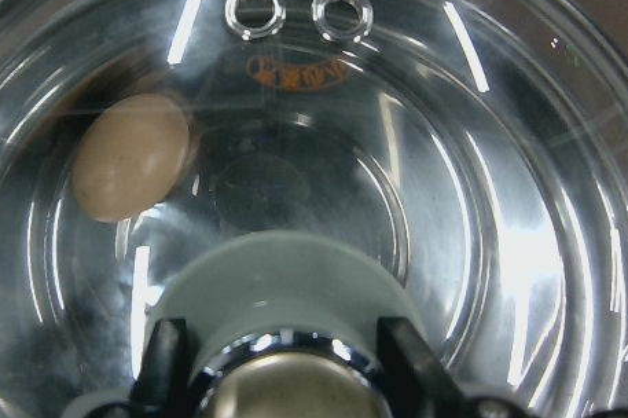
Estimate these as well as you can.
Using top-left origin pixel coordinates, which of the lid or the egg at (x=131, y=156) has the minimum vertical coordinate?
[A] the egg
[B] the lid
B
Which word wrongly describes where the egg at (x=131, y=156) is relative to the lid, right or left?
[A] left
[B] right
B
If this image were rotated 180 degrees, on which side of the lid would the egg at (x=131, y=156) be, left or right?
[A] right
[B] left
A
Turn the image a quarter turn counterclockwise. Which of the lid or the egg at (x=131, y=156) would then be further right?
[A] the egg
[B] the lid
A
